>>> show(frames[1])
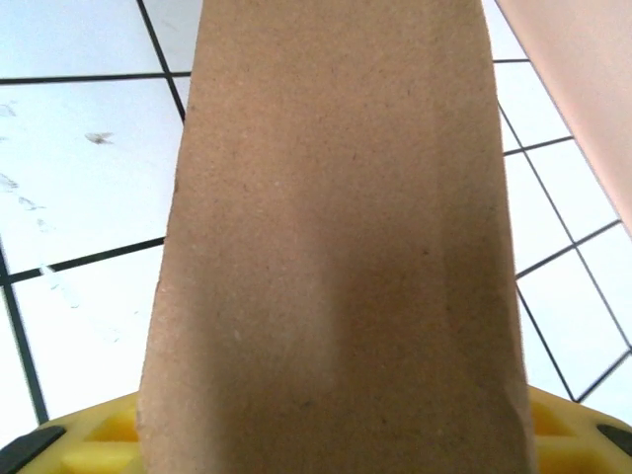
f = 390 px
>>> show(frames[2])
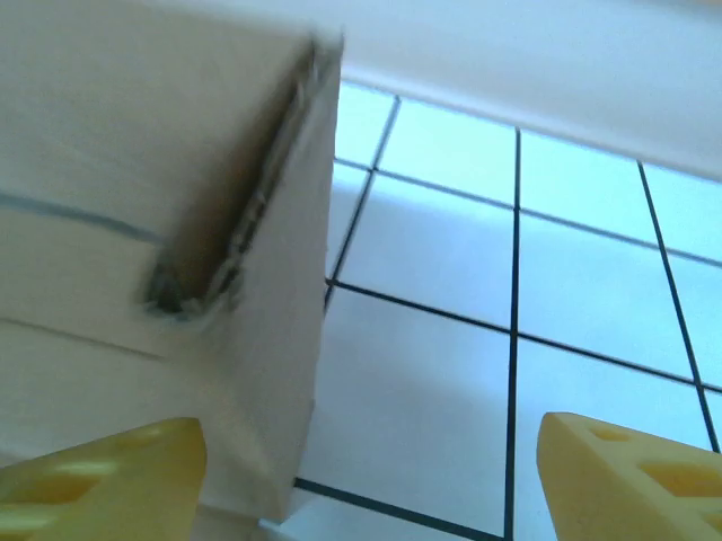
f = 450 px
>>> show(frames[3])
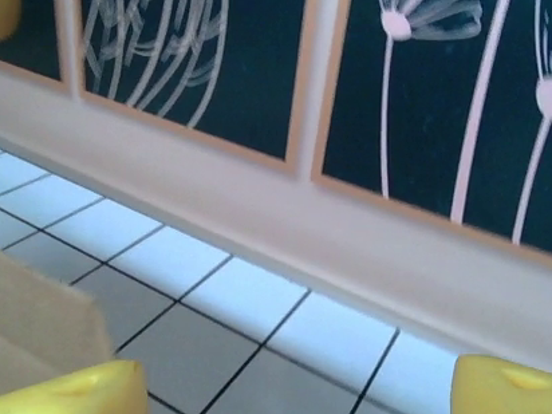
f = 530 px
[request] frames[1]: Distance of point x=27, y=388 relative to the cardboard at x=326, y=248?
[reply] 0.164 meters
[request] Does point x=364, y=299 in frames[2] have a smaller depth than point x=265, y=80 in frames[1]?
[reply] No
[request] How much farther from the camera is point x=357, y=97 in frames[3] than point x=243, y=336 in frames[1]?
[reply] 0.444 meters
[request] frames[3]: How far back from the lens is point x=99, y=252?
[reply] 0.584 meters
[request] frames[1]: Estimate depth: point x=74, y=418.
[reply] 0.065 meters
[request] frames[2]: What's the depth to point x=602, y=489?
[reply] 0.069 meters
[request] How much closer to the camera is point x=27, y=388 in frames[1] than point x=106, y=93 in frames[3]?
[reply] 0.517 meters
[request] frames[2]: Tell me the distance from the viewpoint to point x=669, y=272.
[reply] 0.281 meters
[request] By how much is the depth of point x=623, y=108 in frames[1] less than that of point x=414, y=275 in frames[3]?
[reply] 0.133 meters
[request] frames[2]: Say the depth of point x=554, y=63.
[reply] 0.351 meters
